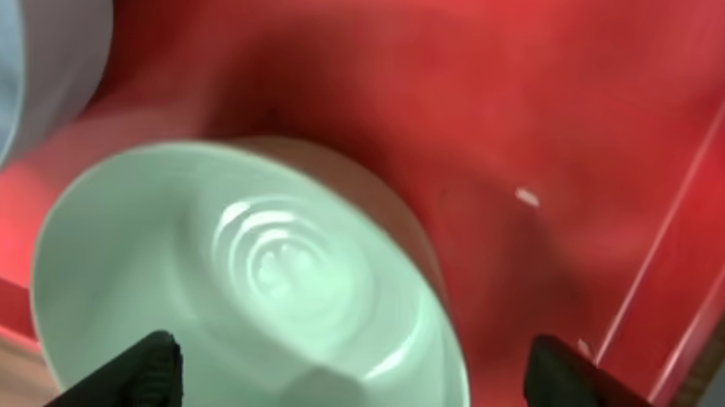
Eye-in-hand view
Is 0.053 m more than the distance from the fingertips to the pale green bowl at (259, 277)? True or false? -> False.
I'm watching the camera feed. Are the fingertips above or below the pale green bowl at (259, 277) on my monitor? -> Below.
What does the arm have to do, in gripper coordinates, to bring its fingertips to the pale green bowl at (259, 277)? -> 0.031 m to the left; 0.037 m down; 0.073 m forward.
